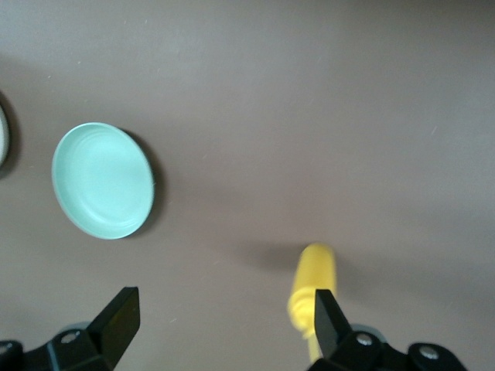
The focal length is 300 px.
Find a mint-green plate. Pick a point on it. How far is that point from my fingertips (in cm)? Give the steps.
Where the fingertips would meet: at (229, 295), depth ≈ 16.4 cm
Mint-green plate: at (102, 177), depth ≈ 51.9 cm
Ahead = object depth − fingertip depth = 51.9 − 16.4 = 35.5 cm
Right of the fingertips ≈ -24.5 cm
Down from the fingertips ≈ -7.6 cm
Total distance = √(ahead² + right² + down²) = √(35.5² + (-24.5)² + (-7.6)²) = 43.8 cm
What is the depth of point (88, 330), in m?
0.11
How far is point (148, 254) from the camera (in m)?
0.53
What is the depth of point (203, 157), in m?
0.47
